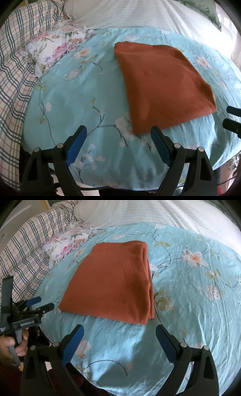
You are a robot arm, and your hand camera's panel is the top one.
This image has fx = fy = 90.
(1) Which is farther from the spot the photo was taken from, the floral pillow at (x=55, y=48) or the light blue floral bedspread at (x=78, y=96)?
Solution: floral pillow
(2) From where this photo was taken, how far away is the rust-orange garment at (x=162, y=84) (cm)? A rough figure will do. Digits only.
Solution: 18
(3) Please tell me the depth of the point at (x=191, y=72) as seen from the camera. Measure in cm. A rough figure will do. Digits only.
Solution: 19
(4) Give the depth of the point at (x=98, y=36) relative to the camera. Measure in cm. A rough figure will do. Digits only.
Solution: 42
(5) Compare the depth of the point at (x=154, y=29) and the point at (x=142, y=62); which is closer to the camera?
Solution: point at (x=142, y=62)
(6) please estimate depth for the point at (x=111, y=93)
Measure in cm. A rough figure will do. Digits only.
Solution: 22
